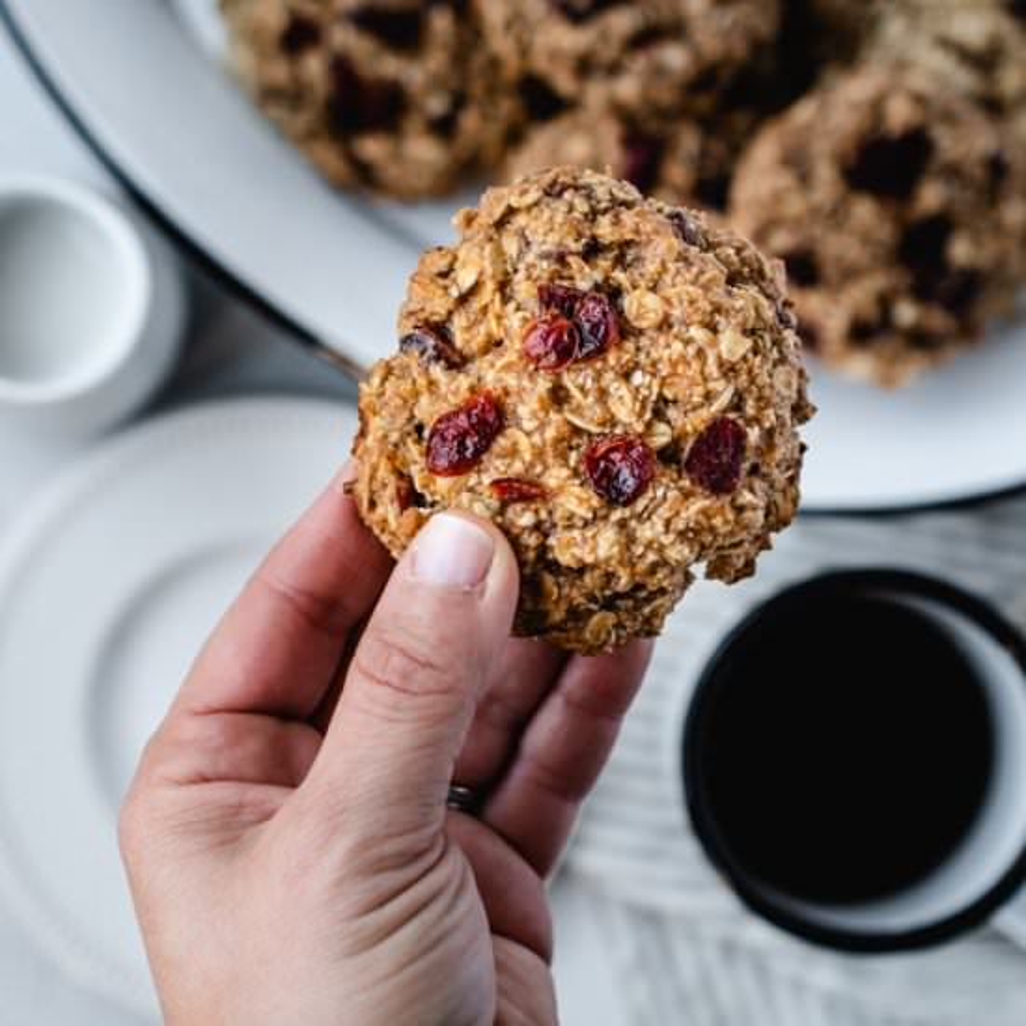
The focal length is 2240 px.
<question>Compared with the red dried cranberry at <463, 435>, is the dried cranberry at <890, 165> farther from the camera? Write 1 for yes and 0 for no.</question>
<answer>1</answer>
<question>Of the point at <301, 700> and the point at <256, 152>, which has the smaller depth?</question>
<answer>Going with the point at <301, 700>.</answer>
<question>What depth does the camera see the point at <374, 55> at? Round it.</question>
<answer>53 cm from the camera.</answer>
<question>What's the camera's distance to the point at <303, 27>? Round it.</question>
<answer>The depth is 54 cm.</answer>
